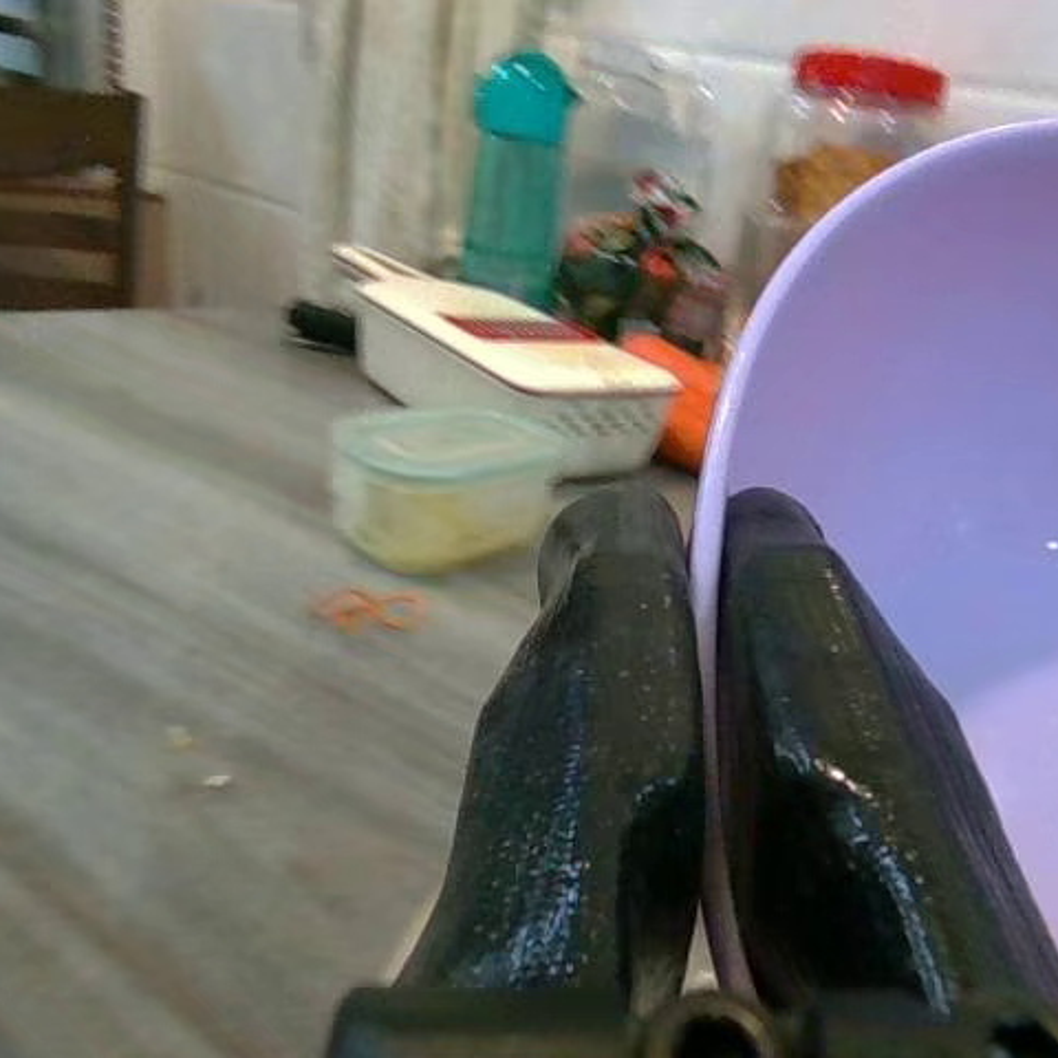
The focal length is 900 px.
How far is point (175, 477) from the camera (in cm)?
37.8
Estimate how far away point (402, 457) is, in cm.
32.3
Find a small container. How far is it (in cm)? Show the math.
Location: (435, 490)
Edges: (333, 490), (549, 490)
Size in the image = 549 - 333 = 216 px
True size ≈ 8.1 cm
Depth = focal length * true size / size in the image = 900 * 8.1 / 216 = 33.8 cm
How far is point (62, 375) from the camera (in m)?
0.473
